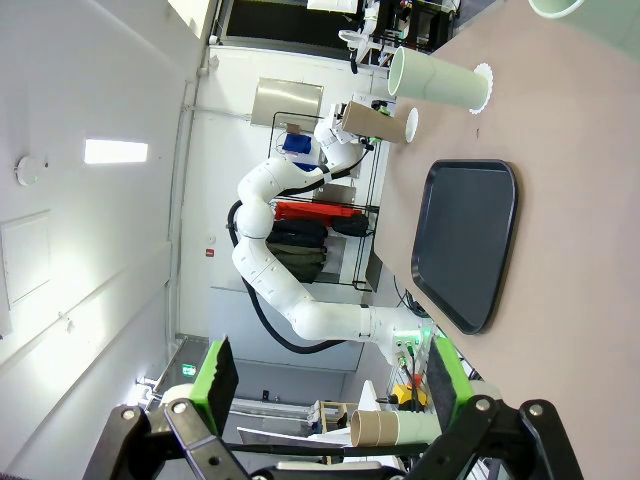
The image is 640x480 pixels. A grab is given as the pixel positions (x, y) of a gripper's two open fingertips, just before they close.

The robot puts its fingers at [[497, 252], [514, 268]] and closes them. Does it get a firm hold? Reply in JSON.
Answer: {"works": true}

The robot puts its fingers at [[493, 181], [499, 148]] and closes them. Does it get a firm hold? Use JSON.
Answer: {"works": true}

